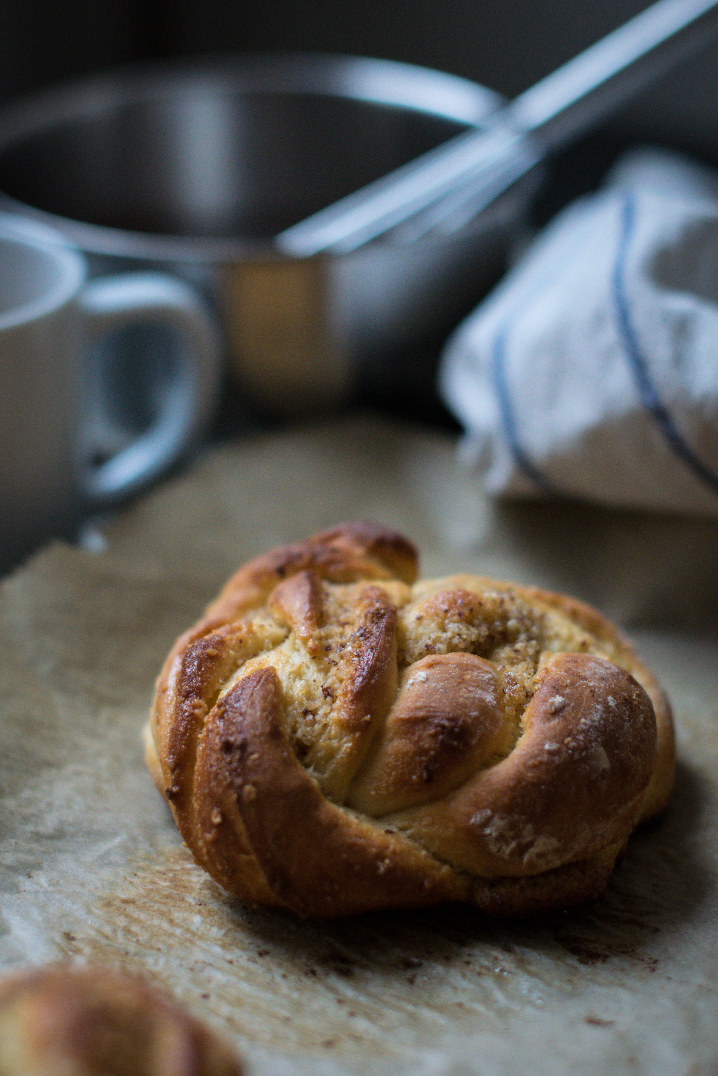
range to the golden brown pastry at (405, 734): 12.4 inches
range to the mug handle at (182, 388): 17.1 inches
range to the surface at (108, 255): 17.0 inches
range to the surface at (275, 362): 17.8 inches
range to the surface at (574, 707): 12.6 inches
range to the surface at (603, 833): 12.4 inches
